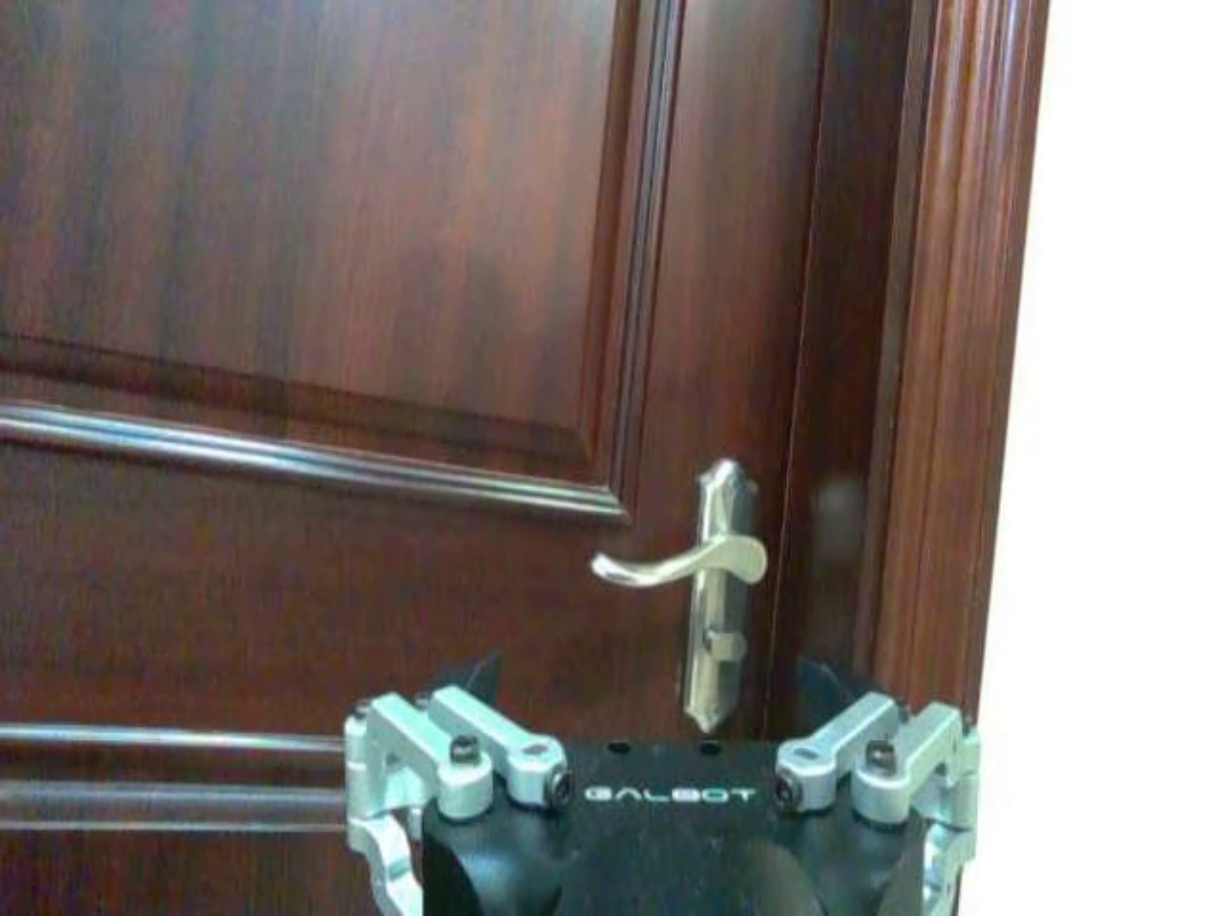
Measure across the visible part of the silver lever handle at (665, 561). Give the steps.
Actual size ~ 12.1 cm
Endpoints: (590, 564), (766, 558)
Apparent size = sqrt((766 - 590)**2 + (564 - 558)**2) = 176 px
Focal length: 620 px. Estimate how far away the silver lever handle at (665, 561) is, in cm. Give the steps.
Distance = focal length * actual size / apparent size = 620 * 12.1 / 176 = 42.6 cm
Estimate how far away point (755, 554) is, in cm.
41.8
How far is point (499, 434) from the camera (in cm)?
42.7
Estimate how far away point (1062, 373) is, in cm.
40.9
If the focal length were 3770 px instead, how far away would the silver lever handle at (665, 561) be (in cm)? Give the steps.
Distance = focal length * actual size / apparent size = 3770 * 12.1 / 176 = 259.2 cm
